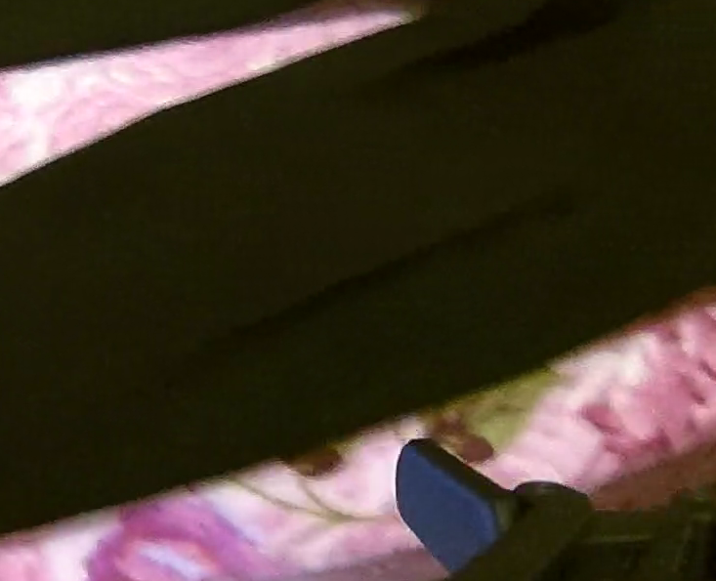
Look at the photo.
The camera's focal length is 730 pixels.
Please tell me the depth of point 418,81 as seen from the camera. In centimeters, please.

43.8 centimeters

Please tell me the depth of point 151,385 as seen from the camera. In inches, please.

14.3 inches

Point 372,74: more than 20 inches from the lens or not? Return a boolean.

false

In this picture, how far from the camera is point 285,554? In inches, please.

13.6 inches

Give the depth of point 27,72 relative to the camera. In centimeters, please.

45.0 centimeters

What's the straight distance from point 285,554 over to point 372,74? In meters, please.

0.284 meters

